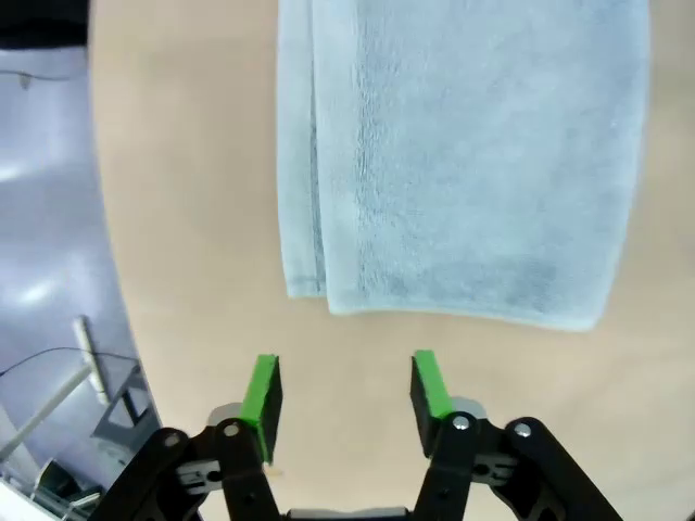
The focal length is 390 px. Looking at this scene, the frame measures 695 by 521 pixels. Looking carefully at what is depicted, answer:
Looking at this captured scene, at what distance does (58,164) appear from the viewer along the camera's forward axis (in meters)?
1.213

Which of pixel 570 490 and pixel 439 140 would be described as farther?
pixel 439 140

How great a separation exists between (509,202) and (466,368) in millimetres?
103

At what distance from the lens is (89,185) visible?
48.11 inches

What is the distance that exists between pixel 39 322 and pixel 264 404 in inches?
85.13

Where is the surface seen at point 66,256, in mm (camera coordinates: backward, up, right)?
(-1377, 44, -1186)

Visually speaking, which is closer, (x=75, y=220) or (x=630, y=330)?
(x=630, y=330)

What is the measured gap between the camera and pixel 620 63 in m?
0.142

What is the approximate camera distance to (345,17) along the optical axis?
0.158 meters

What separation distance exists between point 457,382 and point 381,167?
13.8 centimetres

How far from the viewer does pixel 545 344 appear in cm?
21.1

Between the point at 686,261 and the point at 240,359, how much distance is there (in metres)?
0.294

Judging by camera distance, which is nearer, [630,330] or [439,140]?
[439,140]

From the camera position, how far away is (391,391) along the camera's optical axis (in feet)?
0.792

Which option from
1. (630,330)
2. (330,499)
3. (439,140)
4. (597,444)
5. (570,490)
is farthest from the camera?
(330,499)

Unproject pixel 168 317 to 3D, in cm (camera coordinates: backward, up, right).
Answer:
(-24.8, -3.4, -12.1)

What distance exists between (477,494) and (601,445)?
10.8 cm

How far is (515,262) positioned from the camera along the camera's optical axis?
19.4cm

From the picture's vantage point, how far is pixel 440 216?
0.628 ft

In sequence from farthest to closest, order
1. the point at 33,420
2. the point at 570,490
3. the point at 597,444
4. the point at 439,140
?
the point at 33,420
the point at 597,444
the point at 439,140
the point at 570,490

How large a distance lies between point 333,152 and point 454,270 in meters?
0.087

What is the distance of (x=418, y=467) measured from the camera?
10.53 inches

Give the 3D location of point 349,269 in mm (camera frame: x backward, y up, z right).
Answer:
(-211, -1, 1)
